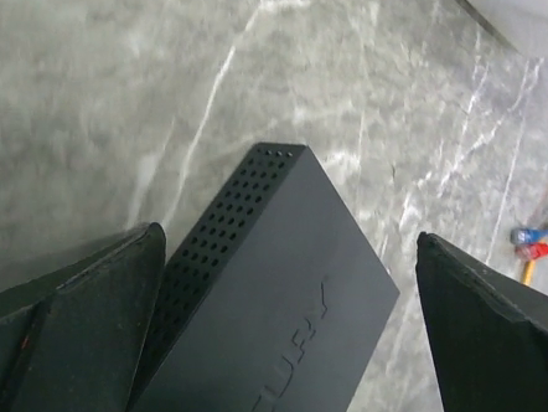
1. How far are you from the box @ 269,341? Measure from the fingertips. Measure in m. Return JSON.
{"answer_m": 0.038}
